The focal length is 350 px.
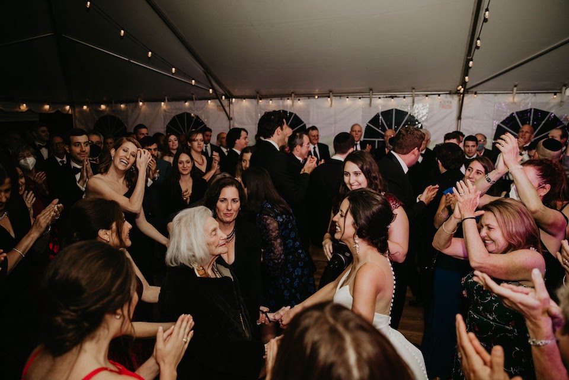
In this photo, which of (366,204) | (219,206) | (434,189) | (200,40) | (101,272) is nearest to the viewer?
(101,272)

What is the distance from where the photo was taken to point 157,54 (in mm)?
6191

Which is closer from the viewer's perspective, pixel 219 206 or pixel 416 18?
pixel 219 206

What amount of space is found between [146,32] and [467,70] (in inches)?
209

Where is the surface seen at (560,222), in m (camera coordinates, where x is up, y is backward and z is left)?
(-0.19, -2.03, -1.62)

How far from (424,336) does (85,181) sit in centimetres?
314

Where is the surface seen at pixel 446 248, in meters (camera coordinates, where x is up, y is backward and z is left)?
(-0.37, -2.18, -1.03)

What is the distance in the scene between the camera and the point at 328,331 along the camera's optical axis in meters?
0.75

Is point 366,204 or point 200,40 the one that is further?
point 200,40

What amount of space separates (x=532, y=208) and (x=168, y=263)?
200cm

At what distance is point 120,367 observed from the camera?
112 cm

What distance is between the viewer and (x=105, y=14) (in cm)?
543

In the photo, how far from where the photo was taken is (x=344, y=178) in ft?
8.59

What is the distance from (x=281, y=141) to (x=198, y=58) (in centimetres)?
340

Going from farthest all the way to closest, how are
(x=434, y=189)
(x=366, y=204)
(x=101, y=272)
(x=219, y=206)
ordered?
(x=434, y=189) → (x=219, y=206) → (x=366, y=204) → (x=101, y=272)

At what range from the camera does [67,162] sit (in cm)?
345

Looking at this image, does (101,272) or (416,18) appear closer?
(101,272)

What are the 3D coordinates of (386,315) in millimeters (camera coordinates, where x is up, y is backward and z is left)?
(-594, -1635, -484)

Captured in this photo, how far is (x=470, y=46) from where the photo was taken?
500 cm

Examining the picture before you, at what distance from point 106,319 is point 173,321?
2.16 feet

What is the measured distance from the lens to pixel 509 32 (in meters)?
4.64

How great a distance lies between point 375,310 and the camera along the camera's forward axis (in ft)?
5.22

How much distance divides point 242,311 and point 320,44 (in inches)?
183
